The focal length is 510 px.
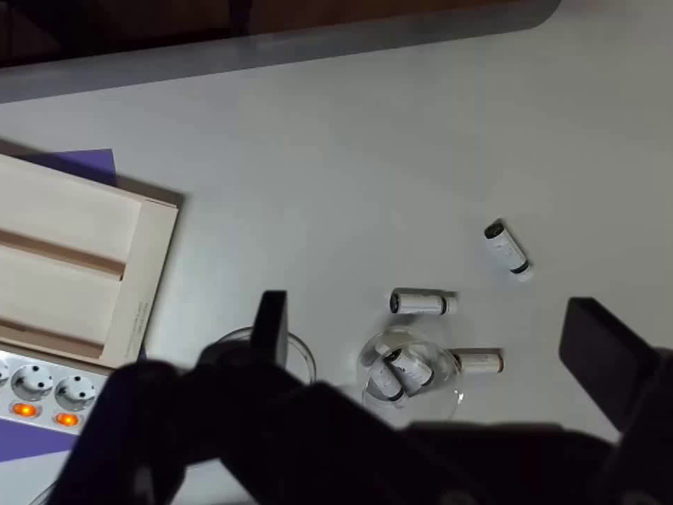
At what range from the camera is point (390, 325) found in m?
0.627

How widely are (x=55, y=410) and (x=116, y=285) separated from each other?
0.143 metres

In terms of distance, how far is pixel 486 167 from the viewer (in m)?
0.608

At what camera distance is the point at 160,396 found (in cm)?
10.1

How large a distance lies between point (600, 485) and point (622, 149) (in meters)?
0.659

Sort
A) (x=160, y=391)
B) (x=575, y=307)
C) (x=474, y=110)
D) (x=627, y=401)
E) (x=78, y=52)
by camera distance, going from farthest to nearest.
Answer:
1. (x=474, y=110)
2. (x=78, y=52)
3. (x=575, y=307)
4. (x=627, y=401)
5. (x=160, y=391)

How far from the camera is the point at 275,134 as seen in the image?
0.558m

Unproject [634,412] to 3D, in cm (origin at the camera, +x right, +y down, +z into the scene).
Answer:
(5.4, 2.9, 9.3)

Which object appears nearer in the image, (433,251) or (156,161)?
(156,161)

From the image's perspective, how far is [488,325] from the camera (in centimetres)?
65.1

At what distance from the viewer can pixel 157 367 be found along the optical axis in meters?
0.110

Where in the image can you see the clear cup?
[411,382]

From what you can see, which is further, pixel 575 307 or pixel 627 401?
pixel 575 307

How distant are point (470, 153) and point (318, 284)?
0.233 meters

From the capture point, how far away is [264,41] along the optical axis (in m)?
0.536

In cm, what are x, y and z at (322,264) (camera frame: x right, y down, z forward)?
(-1.6, 1.4, 59.6)

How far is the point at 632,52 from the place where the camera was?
0.610 metres

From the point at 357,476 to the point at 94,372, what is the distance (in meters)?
0.539
